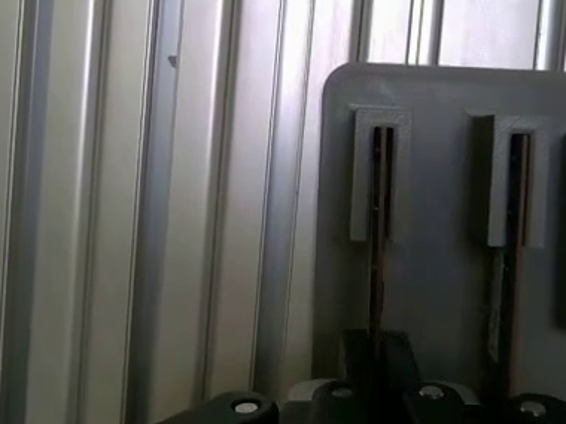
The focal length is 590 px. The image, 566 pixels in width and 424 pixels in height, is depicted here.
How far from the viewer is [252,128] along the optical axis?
17.9 cm

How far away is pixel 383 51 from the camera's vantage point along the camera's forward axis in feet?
0.57

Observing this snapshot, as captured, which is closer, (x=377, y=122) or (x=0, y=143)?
(x=377, y=122)

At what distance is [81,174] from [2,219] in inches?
1.11

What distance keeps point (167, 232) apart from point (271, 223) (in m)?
0.03

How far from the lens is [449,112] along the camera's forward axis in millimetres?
169

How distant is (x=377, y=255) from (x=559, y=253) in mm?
55

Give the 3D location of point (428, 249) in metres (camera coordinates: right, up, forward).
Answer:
(0.043, -0.011, 0.174)

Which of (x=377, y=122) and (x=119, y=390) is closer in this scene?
(x=377, y=122)

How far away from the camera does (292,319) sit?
184mm

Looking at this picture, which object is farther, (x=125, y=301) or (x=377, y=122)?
(x=125, y=301)

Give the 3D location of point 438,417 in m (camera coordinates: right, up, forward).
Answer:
(0.028, -0.036, 0.105)

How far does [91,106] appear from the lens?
0.599ft

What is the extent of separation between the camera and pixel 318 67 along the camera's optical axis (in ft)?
0.58

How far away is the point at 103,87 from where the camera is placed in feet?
0.60

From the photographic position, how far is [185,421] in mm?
104

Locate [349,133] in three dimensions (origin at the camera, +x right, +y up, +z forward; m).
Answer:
(0.019, 0.023, 0.168)

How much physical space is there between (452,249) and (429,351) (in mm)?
31

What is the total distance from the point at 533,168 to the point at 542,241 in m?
0.02

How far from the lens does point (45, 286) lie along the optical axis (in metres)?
0.19

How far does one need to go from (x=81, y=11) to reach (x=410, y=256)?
12.4 cm
